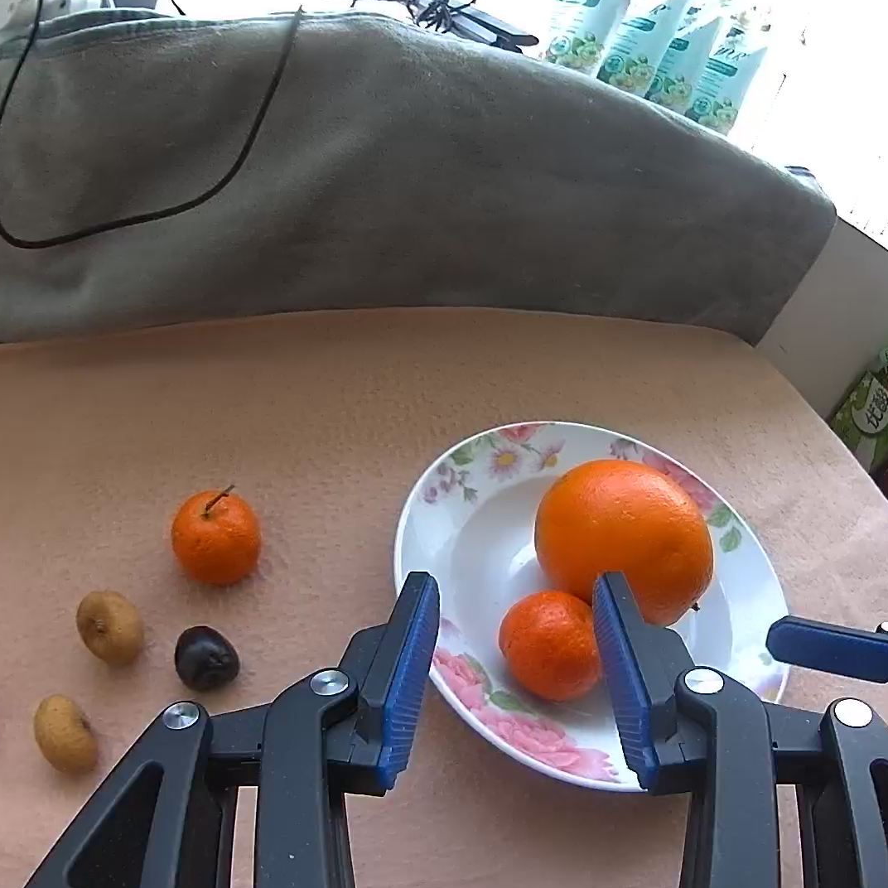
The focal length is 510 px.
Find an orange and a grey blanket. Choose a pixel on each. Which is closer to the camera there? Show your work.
Orange: at (606, 515), depth: about 18.1 cm
Grey blanket: at (417, 167), depth: about 24.1 cm
Depths: 18.1 < 24.1
Answer: orange
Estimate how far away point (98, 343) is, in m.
0.225
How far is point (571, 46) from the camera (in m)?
0.370
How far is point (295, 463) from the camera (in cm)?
22.6
